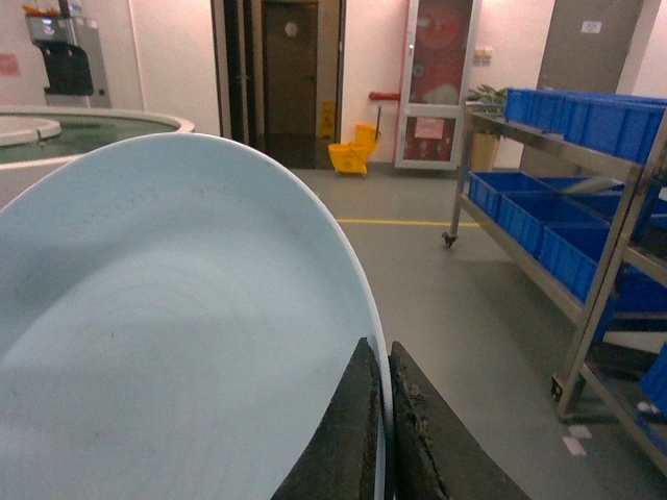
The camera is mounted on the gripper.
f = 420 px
In this photo, of the blue tray at pixel x=573, y=256 and point x=71, y=224, the more distant one is the blue tray at pixel x=573, y=256.
The camera is separated from point x=48, y=252 by 14.7 centimetres.
Measured from the camera, the farther of point x=560, y=118 and point x=17, y=202 is point x=560, y=118.
